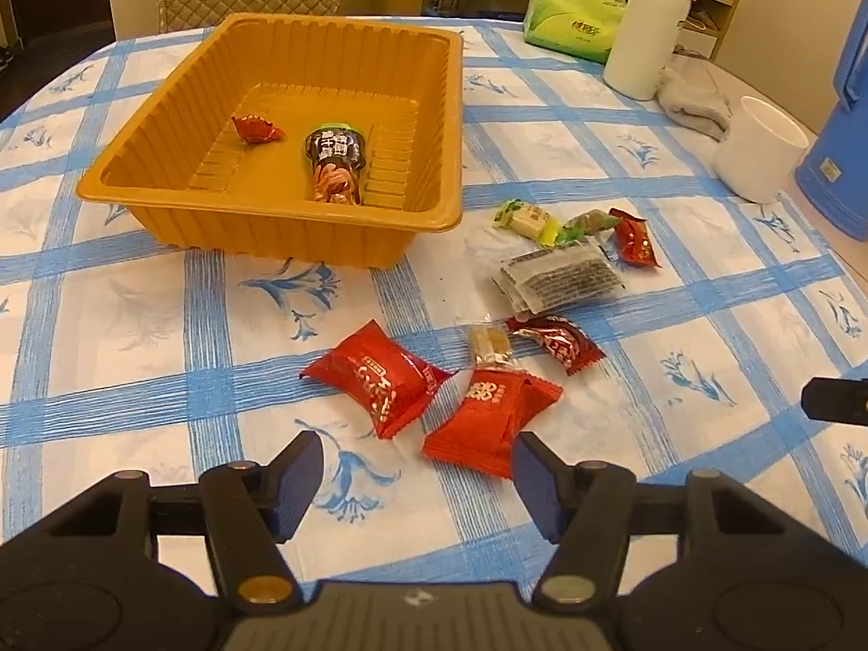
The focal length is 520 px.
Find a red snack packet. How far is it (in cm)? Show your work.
Pixel: (390, 381)
Edges: (338, 345), (423, 410)
Apparent size = sqrt((423 - 338)^2 + (410 - 345)^2) = 107 px
Real size ≈ 5.2 cm
Distance = focal length * real size / apparent size = 520 * 5.2 / 107 = 25.3 cm
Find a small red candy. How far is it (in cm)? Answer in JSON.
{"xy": [251, 129], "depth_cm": 36.1}
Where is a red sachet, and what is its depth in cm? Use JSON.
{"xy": [632, 241], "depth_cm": 34.0}
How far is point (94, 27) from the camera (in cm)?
214.8
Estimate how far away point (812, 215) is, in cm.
45.5
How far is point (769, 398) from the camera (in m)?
0.29
